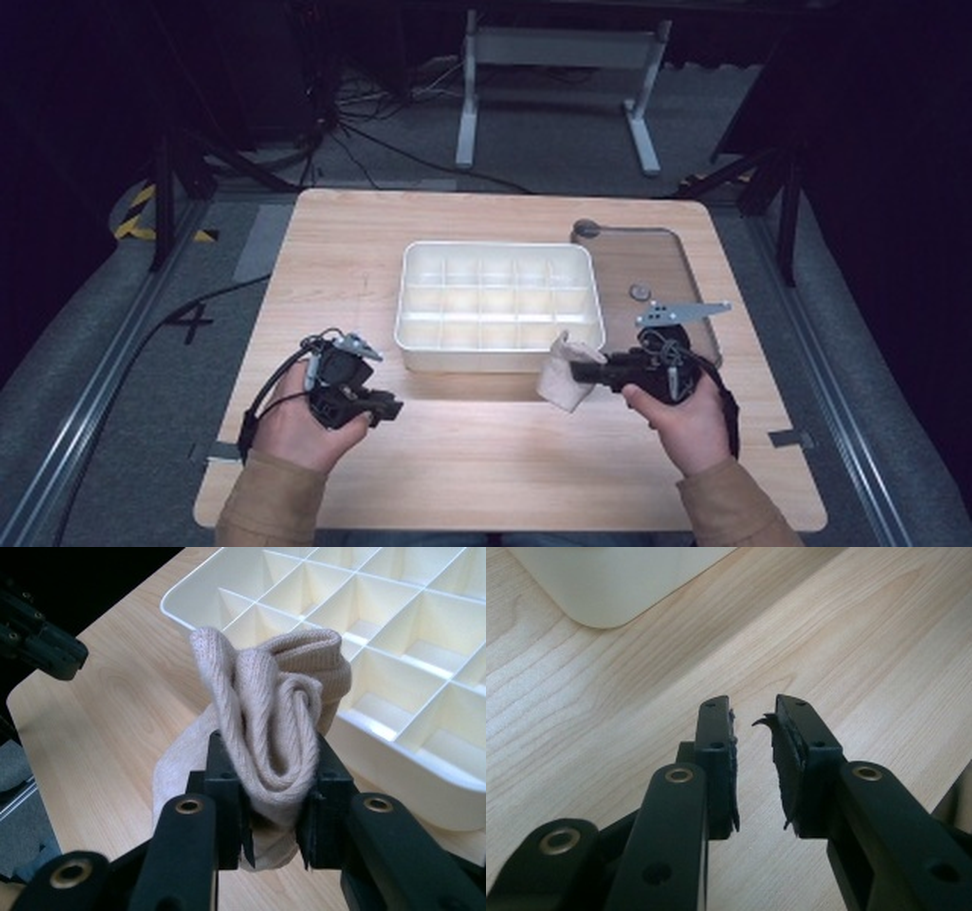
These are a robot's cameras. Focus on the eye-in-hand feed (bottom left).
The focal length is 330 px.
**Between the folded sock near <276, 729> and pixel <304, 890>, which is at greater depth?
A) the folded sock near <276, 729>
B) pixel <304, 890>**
B

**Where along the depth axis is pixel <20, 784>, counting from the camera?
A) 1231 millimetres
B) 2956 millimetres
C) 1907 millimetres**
A

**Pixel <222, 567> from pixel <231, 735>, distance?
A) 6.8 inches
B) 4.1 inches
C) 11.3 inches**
C

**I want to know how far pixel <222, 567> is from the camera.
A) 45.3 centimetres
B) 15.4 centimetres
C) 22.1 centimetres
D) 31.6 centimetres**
D

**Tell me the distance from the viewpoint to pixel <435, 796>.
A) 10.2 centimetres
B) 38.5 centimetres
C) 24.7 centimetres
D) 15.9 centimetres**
D

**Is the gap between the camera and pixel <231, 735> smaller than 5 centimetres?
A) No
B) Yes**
A

